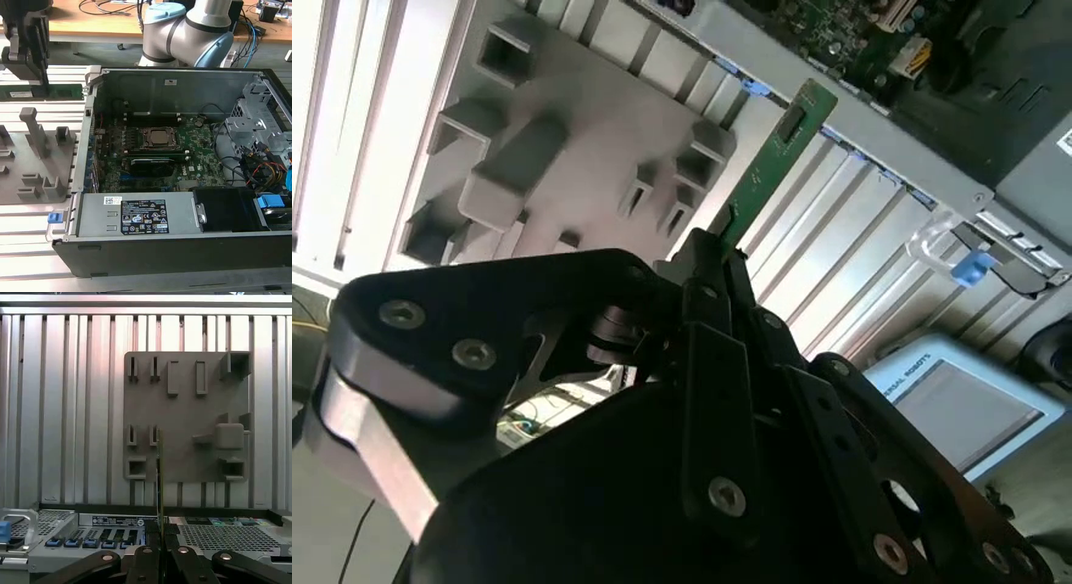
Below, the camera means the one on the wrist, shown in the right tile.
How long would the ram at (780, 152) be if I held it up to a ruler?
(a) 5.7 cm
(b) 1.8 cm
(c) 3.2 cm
a
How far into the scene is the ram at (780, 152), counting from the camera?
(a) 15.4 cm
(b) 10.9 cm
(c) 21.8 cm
a
